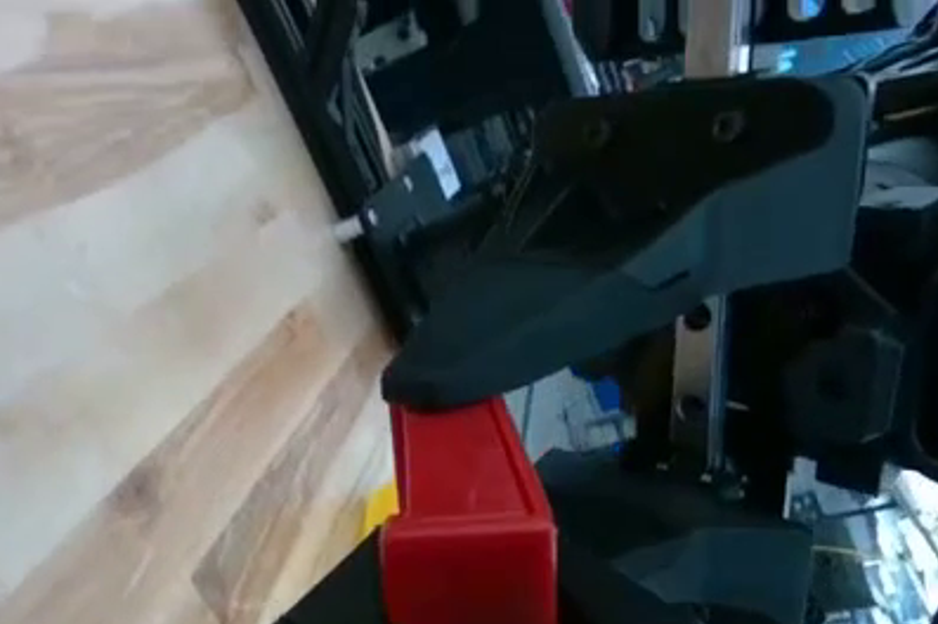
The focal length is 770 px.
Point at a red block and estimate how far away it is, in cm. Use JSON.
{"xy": [469, 540], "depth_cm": 7.2}
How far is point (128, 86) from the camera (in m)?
0.327
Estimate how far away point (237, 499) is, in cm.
31.4
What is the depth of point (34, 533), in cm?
22.1
